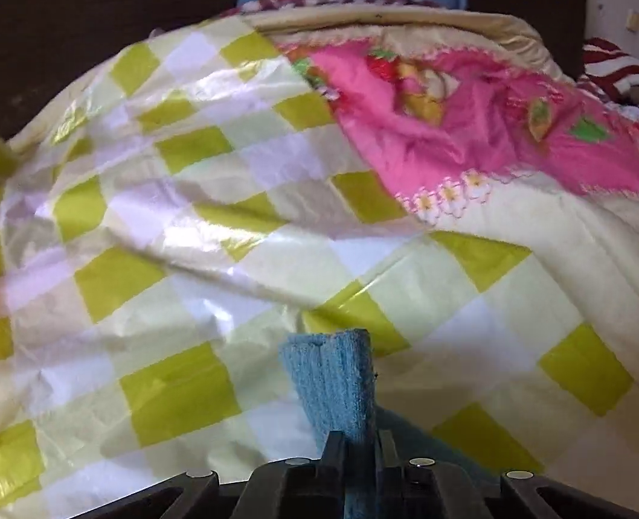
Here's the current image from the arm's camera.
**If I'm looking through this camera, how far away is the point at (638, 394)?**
0.223 m from the camera.

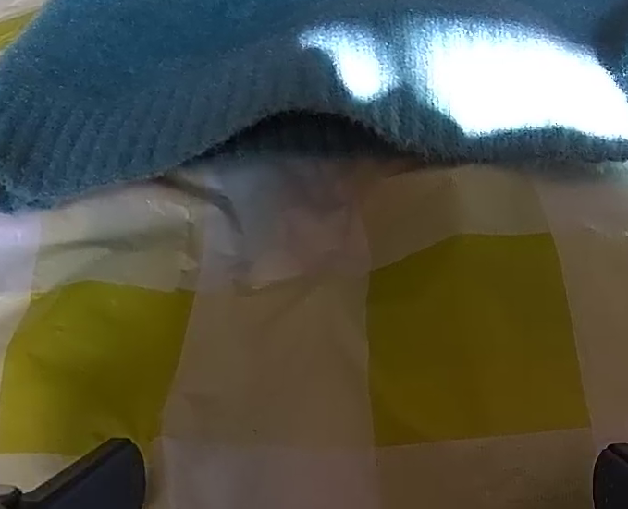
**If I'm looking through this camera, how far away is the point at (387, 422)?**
0.169 m from the camera.

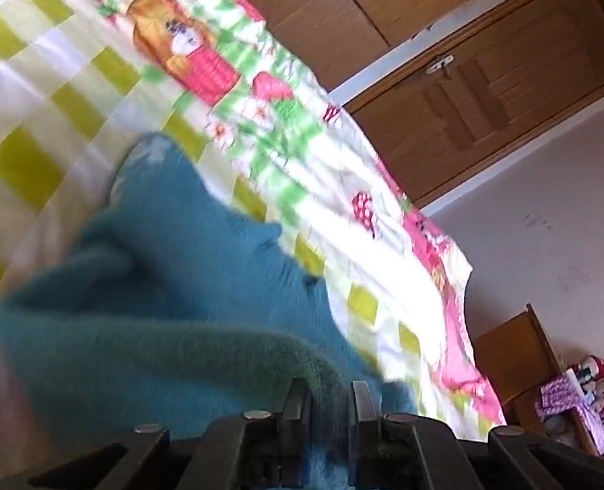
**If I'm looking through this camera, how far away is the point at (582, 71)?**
2.676 m from the camera.

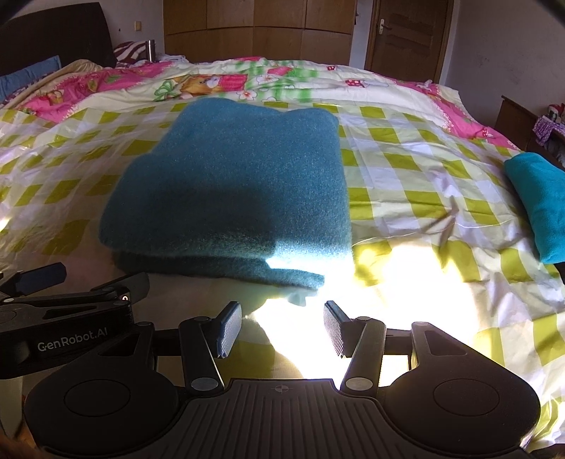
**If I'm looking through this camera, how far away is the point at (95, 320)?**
0.082 m from the camera.

